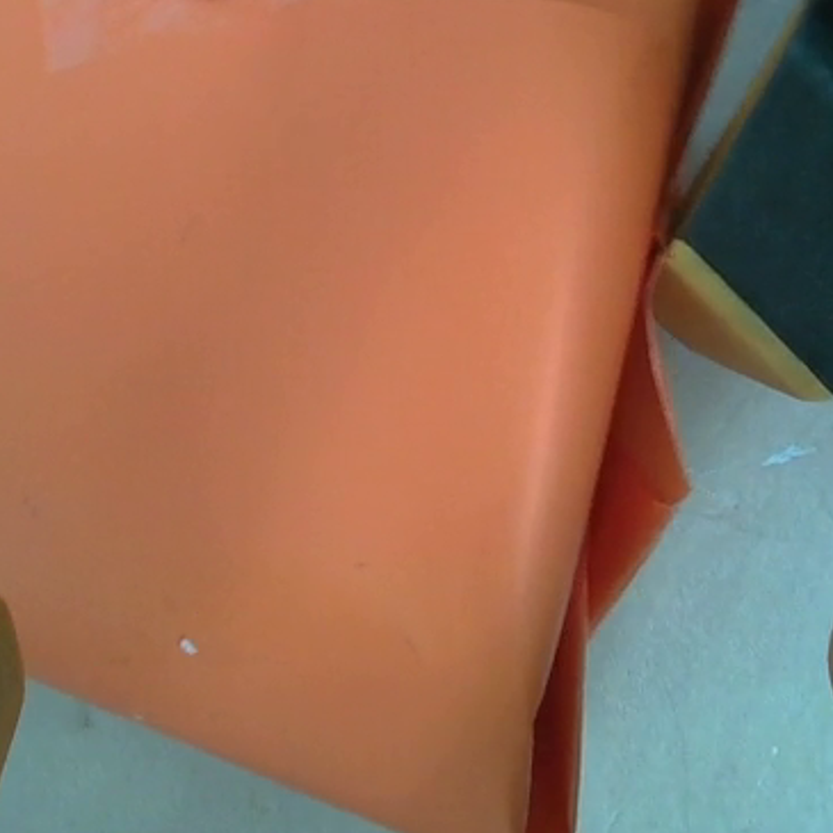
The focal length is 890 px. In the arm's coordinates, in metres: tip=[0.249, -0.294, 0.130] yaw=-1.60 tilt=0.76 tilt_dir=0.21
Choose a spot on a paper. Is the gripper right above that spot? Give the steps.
Paper: at (165, 348)
Where the gripper would land: (469, 601)
Offset right in the picture ≈ -0.051 m
Offset up in the picture ≈ 0.040 m
Picture right, in the arm's axes = (cos(yaw), sin(yaw)) = (cos(-1.60), sin(-1.60)) = (-0.029, -1.000)
Picture up, in the arm's axes = (-sin(yaw), cos(yaw)) = (1.000, -0.029)
Move = offset right * picture right + offset up * picture up = -0.051 * (-0.029, -1.000) + 0.040 * (1.000, -0.029) = (0.041, 0.050) m
New position = tip + move = (0.249, -0.294) + (0.041, 0.050) = (0.290, -0.244) m
Length of the move = sqrt(0.041^2 + 0.050^2) = 0.065 m
Lined up (within 0.02 m)? 0.065 >= 0.02, so no
